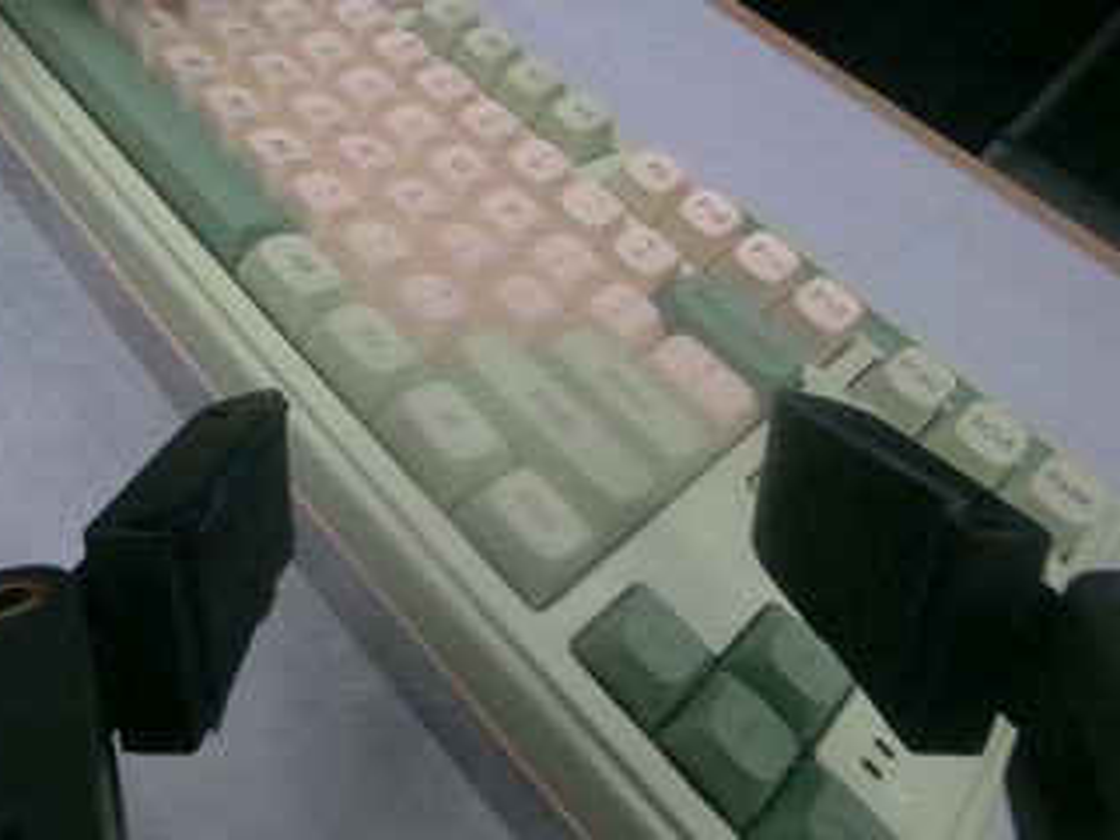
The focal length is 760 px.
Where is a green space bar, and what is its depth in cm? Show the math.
Position in the image: (204, 183)
Endpoints: (112, 141), (167, 92)
Size in pixels = √((167 - 112)² + (141 - 92)²) = 74 px
Real size ≈ 1.7 cm
Distance = focal length · real size / size in pixels = 760 · 1.7 / 74 = 17.5 cm
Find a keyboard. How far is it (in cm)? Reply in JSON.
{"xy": [400, 239], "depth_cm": 16.9}
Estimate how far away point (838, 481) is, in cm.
8.4
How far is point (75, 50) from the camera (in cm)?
18.3
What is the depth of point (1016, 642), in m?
0.069
